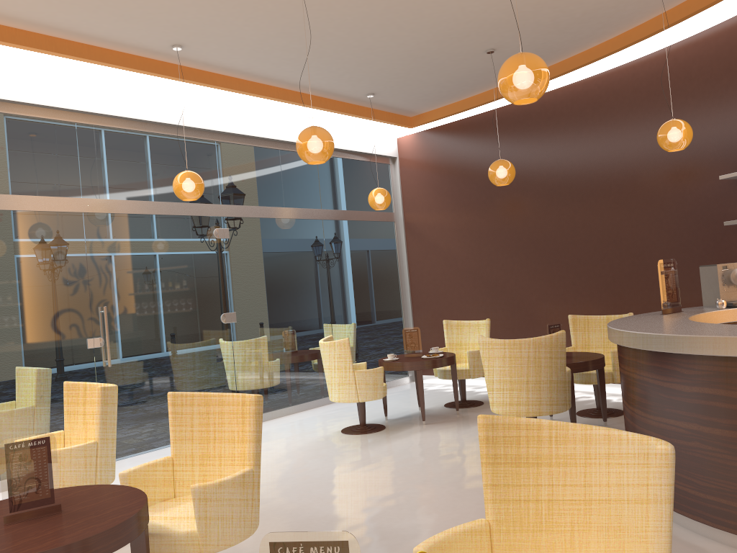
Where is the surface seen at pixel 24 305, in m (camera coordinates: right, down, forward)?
(-3.16, 0.27, 5.87)

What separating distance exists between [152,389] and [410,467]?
9.98 feet

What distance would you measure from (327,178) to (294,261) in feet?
4.42

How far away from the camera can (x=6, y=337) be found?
18.8ft

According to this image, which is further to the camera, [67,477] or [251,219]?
[251,219]

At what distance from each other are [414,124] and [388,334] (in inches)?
125

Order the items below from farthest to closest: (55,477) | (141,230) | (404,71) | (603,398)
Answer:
(404,71) → (141,230) → (603,398) → (55,477)

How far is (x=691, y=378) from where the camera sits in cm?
339

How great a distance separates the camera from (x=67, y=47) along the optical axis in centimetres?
582

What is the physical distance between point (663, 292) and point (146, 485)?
151 inches

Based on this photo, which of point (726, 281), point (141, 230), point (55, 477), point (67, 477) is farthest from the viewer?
point (141, 230)

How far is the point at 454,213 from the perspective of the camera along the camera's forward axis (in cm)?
930

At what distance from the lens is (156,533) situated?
9.55 ft

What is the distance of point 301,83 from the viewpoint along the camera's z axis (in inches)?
300

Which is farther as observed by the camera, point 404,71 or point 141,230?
point 404,71

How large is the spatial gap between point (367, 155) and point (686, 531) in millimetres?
7054

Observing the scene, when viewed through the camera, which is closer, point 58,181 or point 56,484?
point 56,484

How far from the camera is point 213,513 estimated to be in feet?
9.50

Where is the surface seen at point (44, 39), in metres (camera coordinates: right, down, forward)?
(-2.88, -2.10, 5.67)

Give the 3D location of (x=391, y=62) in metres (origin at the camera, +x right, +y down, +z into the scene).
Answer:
(0.25, -2.40, 7.15)

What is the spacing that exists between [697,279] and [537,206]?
7.41 ft

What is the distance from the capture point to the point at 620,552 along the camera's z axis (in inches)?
75.2

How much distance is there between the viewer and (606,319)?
6853mm
